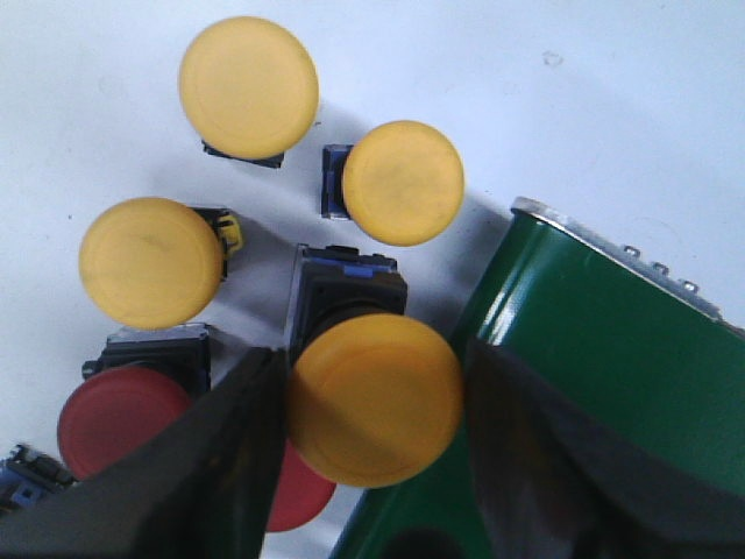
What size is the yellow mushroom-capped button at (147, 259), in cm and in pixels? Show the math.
Physical size: about 3.8 cm
Endpoints: (102, 214), (199, 311)
Size in the image = sqrt((199 - 102)^2 + (311 - 214)^2) = 137 px
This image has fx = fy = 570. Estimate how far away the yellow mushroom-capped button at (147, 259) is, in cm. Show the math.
Distance = focal length * physical size / size in the image = 570 * 3.8 / 137 = 15.8 cm
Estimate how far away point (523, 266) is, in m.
0.194
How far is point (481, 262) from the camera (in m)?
0.263
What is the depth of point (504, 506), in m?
0.097
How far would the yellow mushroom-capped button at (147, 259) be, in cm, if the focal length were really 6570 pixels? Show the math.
Distance = focal length * physical size / size in the image = 6570 * 3.8 / 137 = 182.2 cm
